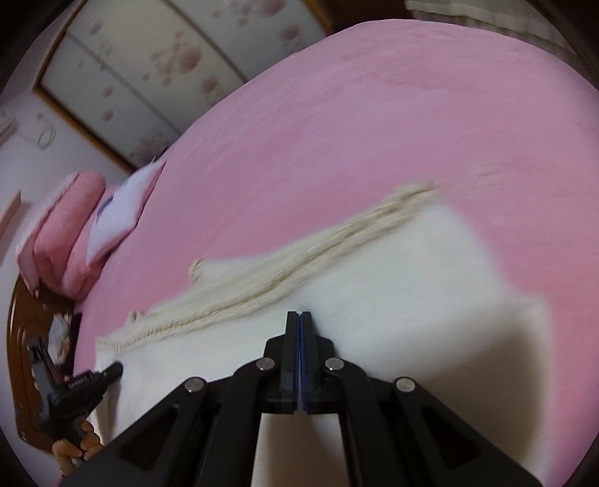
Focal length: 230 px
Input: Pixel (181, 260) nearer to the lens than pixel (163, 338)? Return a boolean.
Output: False
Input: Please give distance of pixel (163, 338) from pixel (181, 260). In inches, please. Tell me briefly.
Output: Estimated: 4.4 inches.
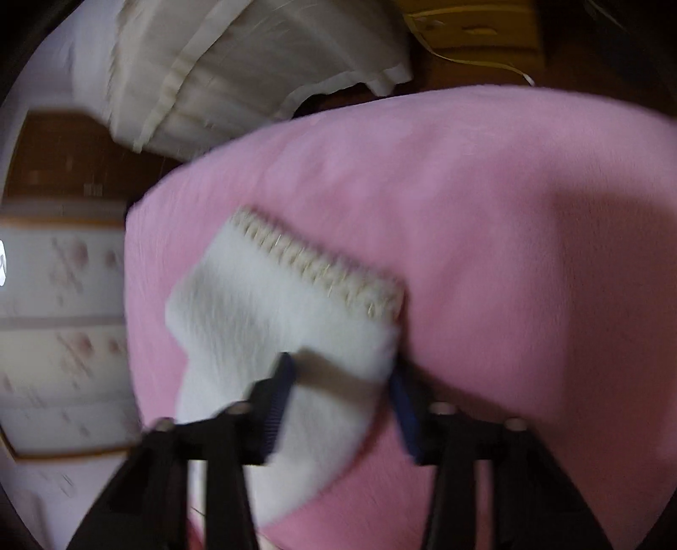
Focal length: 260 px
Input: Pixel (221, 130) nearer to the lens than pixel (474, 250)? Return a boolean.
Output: False
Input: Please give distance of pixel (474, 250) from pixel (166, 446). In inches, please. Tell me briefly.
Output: Estimated: 4.9 inches.
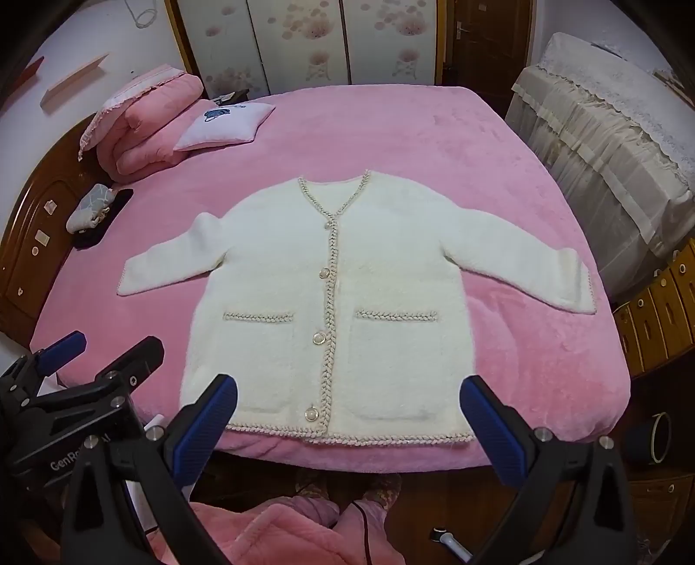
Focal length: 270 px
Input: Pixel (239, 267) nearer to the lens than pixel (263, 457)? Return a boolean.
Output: False
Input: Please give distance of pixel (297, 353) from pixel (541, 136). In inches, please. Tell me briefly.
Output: Estimated: 74.5 inches.
